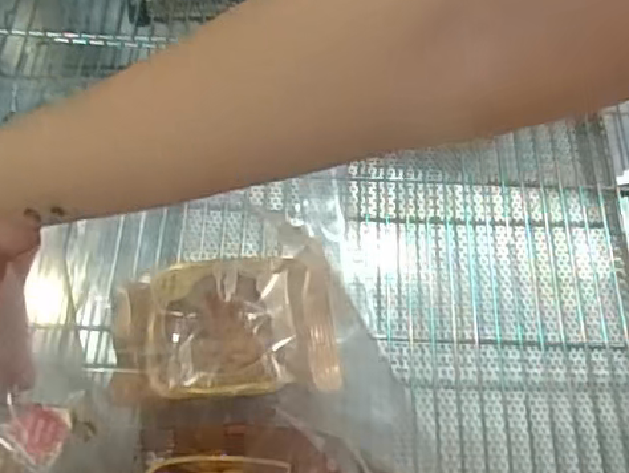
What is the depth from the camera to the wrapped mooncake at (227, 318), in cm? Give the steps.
Edge pixels: (113, 332), (334, 323)
Real size parallel to the image plane ≈ 13.6 cm
Size in pixels = sqrt((334 - 113)^2 + (332 - 323)^2) = 221 px
Focal length ≈ 800 px
Distance from the camera = focal length * real size / size in pixels = 800 * 13.6 / 221 = 49.2 cm
